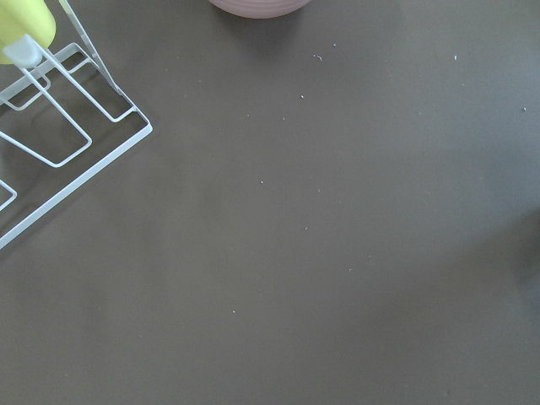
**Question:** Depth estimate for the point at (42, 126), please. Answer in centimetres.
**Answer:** 43.1 cm

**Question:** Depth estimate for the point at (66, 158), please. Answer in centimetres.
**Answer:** 42.3 cm

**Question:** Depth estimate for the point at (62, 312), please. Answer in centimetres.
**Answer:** 37.8 cm

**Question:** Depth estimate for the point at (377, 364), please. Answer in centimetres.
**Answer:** 37.4 cm

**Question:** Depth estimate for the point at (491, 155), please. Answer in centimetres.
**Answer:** 43.8 cm

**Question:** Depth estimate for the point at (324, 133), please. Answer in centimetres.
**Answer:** 43.4 cm

